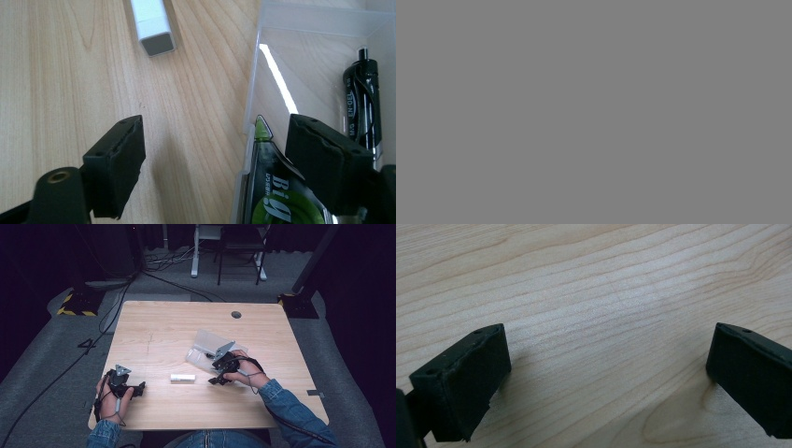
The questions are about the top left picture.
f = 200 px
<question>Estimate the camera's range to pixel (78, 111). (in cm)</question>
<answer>13</answer>
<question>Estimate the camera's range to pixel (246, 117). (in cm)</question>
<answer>12</answer>
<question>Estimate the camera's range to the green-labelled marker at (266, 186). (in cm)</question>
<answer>8</answer>
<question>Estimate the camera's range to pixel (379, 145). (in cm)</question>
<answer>10</answer>
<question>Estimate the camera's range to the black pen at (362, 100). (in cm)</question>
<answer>10</answer>
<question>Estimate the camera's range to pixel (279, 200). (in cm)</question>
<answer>8</answer>
